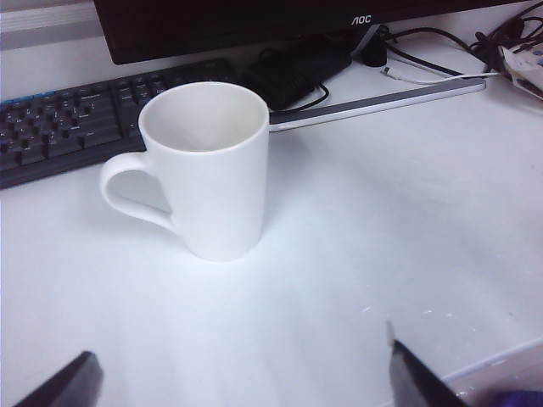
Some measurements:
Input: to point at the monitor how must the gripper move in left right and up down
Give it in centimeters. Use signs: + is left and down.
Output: (+12.1, -4.6)
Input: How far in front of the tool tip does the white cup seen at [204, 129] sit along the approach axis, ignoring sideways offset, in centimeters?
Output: 23.0
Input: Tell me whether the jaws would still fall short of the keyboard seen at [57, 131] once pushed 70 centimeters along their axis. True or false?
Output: false
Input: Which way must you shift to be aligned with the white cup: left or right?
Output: left
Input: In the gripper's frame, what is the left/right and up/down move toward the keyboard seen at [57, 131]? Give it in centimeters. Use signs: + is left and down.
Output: (+22.5, +5.0)
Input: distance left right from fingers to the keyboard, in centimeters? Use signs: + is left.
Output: +22.5
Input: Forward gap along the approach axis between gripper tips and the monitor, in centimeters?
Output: 33.6
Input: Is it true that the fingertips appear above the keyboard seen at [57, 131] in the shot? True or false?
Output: false
